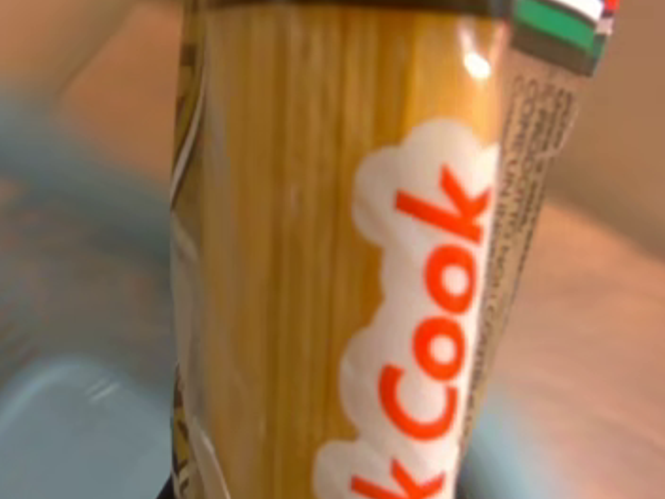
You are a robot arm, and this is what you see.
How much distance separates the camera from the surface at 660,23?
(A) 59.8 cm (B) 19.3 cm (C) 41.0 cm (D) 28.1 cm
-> C
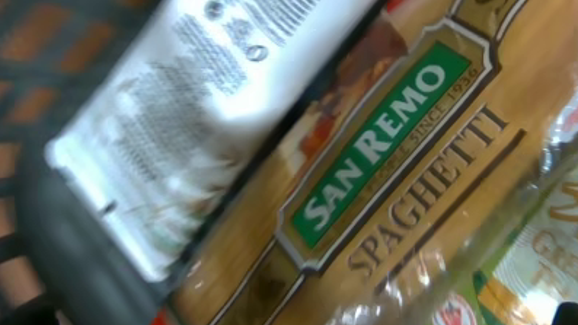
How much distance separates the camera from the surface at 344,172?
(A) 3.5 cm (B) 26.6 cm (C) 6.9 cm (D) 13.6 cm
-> D
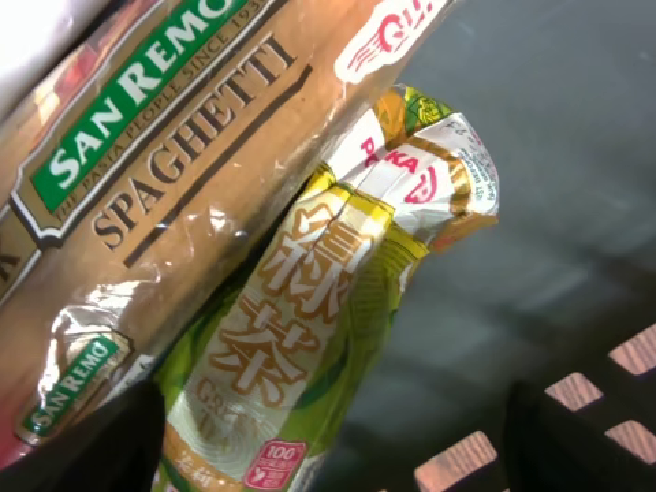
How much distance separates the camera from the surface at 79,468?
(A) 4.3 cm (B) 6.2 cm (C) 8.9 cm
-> B
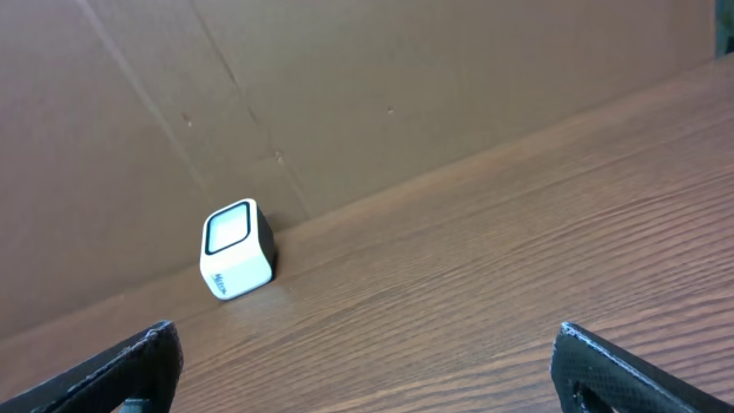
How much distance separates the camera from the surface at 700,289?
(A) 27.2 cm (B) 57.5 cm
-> A
